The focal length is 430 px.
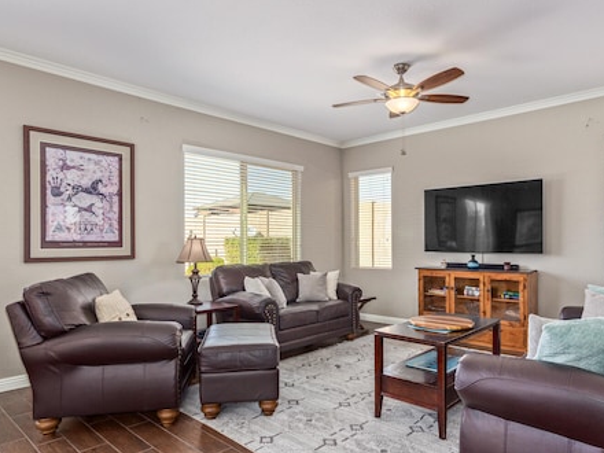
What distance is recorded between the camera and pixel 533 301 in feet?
15.1

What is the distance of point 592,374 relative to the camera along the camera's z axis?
1.65 meters

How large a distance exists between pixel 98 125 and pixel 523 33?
3835mm

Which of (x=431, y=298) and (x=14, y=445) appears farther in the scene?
(x=431, y=298)

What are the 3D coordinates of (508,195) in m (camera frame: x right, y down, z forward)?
(2.42, -0.36, 4.89)

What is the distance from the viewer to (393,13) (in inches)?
118

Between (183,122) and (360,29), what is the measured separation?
251 centimetres

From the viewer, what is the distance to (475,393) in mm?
1838

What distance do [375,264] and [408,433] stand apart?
3.90m

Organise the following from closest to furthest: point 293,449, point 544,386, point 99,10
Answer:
point 544,386 → point 293,449 → point 99,10

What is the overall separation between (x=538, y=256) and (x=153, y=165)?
4426mm

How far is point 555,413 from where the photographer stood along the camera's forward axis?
5.28ft

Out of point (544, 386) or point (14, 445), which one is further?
point (14, 445)

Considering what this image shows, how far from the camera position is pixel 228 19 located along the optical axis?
3156 mm

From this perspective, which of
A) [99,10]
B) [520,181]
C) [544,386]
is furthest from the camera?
[520,181]

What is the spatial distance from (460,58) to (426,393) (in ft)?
9.09

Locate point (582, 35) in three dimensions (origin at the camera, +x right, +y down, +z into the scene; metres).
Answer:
(2.15, -1.46, 3.22)

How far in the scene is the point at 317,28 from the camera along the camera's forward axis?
10.6ft

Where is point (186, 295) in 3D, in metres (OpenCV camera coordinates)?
(-1.30, 0.79, 4.90)

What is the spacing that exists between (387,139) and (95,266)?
4.17m

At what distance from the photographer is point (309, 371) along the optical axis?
3957 mm

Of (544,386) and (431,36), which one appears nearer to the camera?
(544,386)

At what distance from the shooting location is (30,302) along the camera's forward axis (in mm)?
2720
